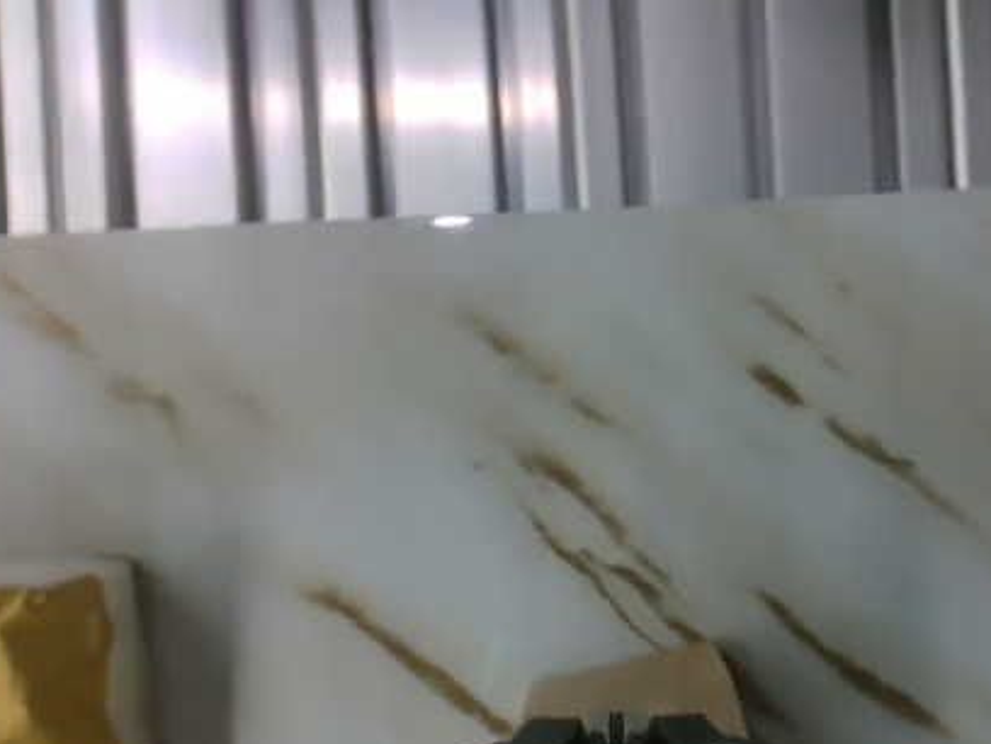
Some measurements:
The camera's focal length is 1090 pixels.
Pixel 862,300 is 0.0 cm above the table.
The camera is 34.0 cm above the table.
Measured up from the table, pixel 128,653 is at 1.5 cm.
